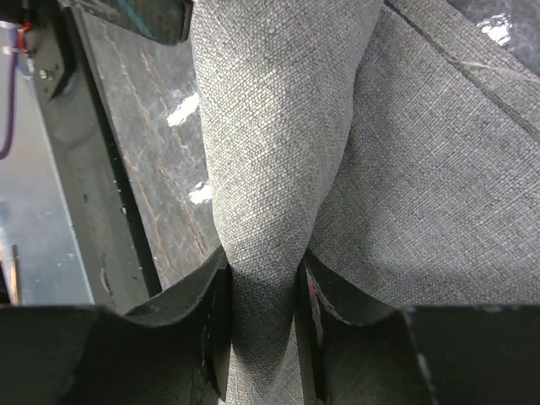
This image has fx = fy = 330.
remaining stroke from the jaw tips to the cloth at pixel (392, 97) (mm) ... 21
side shift to align with the cloth at pixel (392, 97) (mm; count right as positive) ... +45
